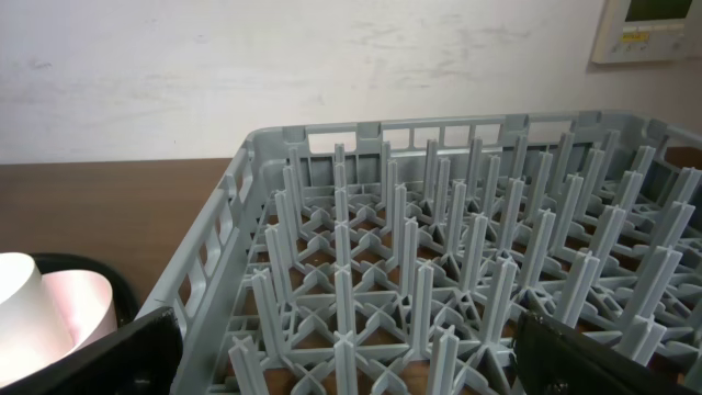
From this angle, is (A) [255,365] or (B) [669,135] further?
(B) [669,135]

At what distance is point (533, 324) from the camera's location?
0.09 metres

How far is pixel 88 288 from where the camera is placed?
295mm

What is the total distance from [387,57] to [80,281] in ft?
1.57

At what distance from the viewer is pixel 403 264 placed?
0.29 metres

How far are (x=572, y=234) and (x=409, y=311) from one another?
215mm

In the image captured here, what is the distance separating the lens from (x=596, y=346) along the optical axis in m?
0.07

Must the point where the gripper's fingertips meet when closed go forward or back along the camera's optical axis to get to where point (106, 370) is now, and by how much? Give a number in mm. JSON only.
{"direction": "back", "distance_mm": 28}

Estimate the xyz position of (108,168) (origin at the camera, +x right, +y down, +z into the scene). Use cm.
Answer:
(-42.6, -5.1, 62.7)

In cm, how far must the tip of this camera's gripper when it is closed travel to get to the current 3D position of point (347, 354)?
9.8

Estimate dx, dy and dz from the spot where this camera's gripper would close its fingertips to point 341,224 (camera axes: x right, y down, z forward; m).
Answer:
(-0.004, -0.014, 0.176)

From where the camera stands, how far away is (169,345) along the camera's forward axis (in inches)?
3.50

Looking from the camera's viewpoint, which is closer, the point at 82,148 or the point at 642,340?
the point at 642,340

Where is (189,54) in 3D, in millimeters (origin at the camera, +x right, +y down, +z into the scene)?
(-249, -224, 556)

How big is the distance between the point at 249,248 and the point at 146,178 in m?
0.32

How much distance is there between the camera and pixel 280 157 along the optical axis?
18.30 inches

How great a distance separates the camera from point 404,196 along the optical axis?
320mm

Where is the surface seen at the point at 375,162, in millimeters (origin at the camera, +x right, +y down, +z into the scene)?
(37, -46, 479)

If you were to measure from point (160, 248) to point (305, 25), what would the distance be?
1.220ft

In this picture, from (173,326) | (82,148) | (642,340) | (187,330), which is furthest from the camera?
(82,148)

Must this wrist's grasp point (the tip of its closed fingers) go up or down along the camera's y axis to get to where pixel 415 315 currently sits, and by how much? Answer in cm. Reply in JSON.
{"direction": "down", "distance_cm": 4.7}

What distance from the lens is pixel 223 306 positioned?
283 millimetres

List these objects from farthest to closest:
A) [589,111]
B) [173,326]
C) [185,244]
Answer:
[589,111] > [185,244] > [173,326]

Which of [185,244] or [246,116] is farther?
[246,116]

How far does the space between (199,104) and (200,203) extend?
0.19 m

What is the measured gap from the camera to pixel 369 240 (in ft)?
1.25

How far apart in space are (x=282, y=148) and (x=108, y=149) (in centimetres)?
39.4
